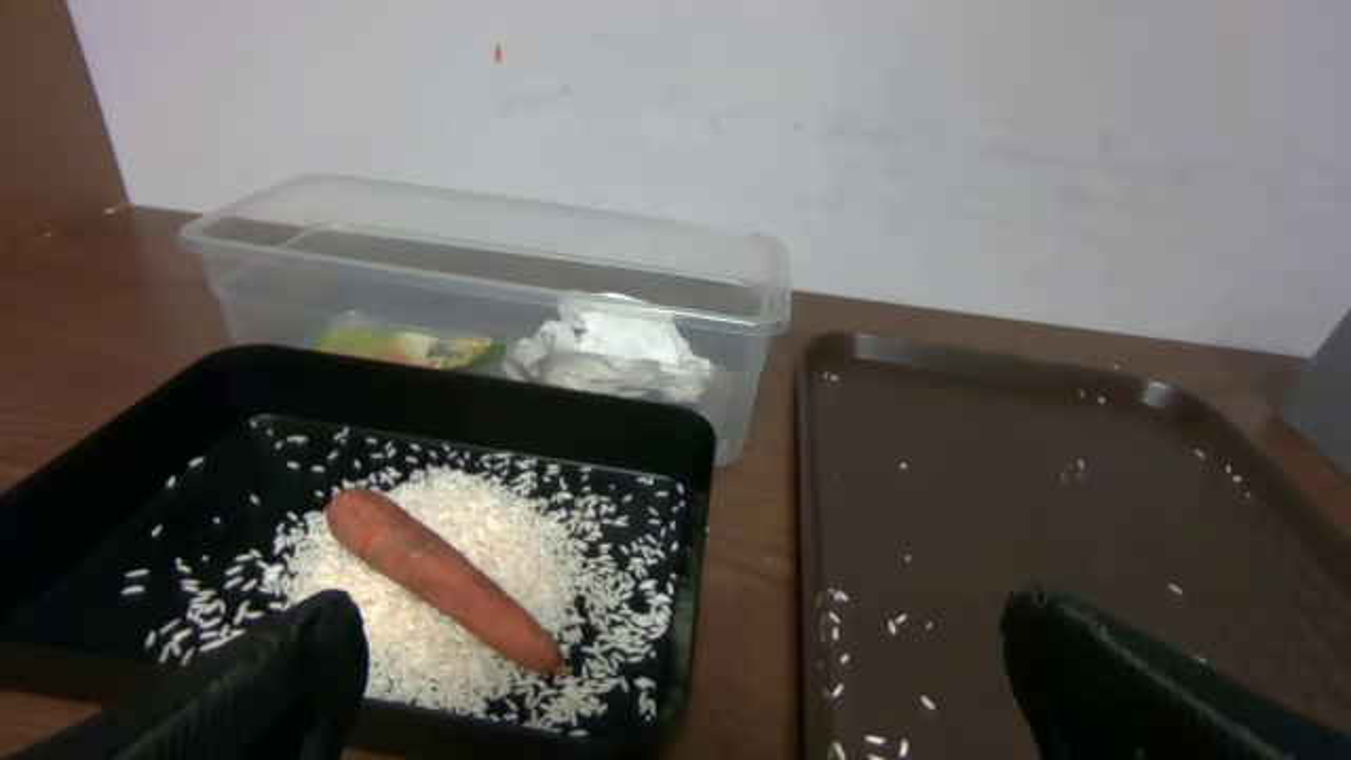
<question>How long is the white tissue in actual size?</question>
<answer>96 mm</answer>
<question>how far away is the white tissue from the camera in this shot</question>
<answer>351 mm</answer>
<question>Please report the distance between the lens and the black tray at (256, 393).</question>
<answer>376 mm</answer>
